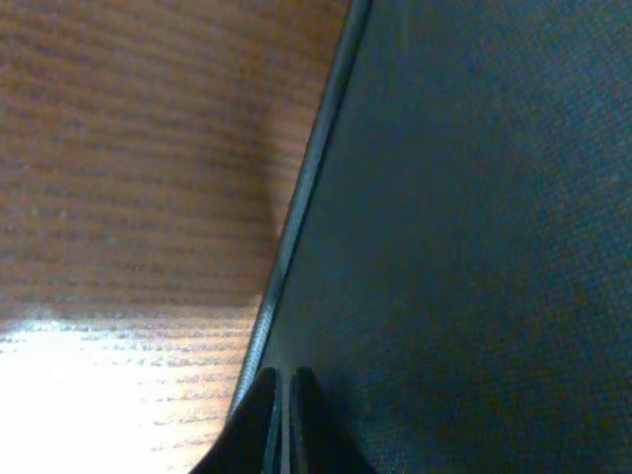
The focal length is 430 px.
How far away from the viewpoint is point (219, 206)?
94 mm

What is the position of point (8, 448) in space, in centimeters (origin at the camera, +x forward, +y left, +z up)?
(8.6, 6.6, -4.5)

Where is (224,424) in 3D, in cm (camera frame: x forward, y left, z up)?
(11.8, 2.6, -5.3)

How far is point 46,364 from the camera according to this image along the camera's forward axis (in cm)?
8.4

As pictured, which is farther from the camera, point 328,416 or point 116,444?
point 116,444

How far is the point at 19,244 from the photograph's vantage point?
74mm

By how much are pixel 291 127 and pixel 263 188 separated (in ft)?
0.051

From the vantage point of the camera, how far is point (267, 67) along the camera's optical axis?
0.090 m

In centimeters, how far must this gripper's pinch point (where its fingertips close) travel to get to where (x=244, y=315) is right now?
2.2

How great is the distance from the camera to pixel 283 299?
0.108 metres

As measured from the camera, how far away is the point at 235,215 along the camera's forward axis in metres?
0.097

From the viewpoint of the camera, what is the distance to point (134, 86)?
7.6 cm

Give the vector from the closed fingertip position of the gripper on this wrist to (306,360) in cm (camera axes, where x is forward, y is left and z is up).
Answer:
(0.4, -0.6, 0.5)

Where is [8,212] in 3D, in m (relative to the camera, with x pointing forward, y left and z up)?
(0.071, 0.055, 0.004)

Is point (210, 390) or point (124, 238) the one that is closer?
point (124, 238)

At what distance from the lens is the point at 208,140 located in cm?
8.8

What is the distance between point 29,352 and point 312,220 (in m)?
0.067

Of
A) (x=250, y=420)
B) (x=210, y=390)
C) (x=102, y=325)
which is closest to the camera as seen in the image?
(x=250, y=420)

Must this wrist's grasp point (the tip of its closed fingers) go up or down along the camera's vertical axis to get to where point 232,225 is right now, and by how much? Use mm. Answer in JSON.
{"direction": "up", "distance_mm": 36}

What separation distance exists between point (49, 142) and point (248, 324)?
0.205 feet

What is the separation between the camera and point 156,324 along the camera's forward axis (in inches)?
3.76

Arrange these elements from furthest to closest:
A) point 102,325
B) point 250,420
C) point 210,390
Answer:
point 210,390
point 102,325
point 250,420

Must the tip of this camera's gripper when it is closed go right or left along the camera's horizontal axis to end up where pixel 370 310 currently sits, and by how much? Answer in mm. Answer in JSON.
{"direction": "right", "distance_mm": 19}

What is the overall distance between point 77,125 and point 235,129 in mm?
31

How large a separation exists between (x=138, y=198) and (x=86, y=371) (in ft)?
0.134

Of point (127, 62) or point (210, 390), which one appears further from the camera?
point (210, 390)
